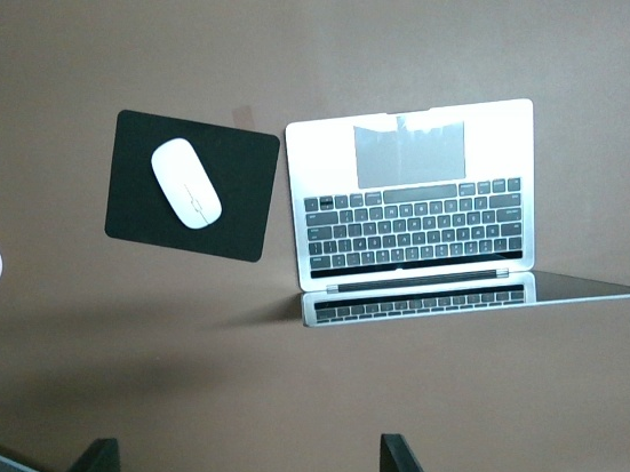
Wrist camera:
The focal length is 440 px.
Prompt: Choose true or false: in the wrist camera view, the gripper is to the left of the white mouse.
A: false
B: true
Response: A

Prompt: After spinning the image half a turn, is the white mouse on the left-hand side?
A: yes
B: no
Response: B

